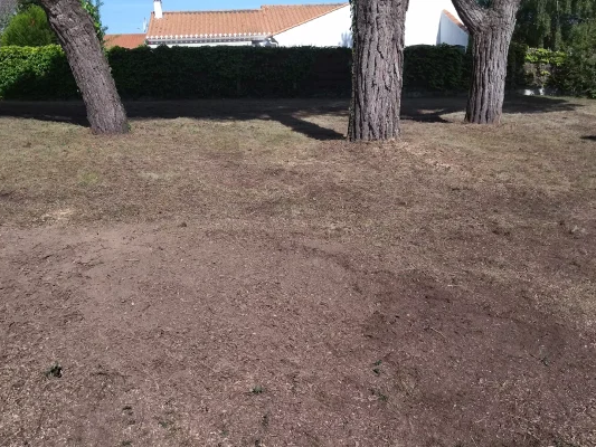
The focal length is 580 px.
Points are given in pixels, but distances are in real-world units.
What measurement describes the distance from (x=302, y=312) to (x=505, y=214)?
294 cm

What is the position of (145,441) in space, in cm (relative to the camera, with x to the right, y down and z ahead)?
(-67, 96, 255)

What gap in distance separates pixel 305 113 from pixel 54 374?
10.1m

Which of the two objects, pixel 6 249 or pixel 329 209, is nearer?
pixel 6 249

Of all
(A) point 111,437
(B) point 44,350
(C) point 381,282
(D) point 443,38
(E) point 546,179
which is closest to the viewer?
(A) point 111,437

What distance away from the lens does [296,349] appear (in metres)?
3.28

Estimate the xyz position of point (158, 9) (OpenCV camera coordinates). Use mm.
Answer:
(-7909, -12112, 32652)

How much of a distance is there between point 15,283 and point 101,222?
1279 mm

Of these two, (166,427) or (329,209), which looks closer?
(166,427)

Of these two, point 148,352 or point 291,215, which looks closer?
point 148,352

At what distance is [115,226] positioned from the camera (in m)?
4.99

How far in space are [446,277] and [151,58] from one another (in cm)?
1320

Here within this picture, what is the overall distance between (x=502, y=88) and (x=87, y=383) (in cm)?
965

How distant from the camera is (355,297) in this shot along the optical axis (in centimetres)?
387

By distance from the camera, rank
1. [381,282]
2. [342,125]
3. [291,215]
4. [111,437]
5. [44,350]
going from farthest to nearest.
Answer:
[342,125], [291,215], [381,282], [44,350], [111,437]

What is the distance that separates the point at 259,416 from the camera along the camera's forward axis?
2.73 m

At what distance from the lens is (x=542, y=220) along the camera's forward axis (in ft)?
18.2

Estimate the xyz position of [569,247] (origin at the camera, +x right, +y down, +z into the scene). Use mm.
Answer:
(2248, 199, 4882)

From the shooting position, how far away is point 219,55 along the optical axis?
624 inches

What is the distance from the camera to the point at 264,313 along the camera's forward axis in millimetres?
3609

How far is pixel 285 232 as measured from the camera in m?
5.00

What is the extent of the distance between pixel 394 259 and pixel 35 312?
257 cm

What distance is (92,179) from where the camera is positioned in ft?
21.0
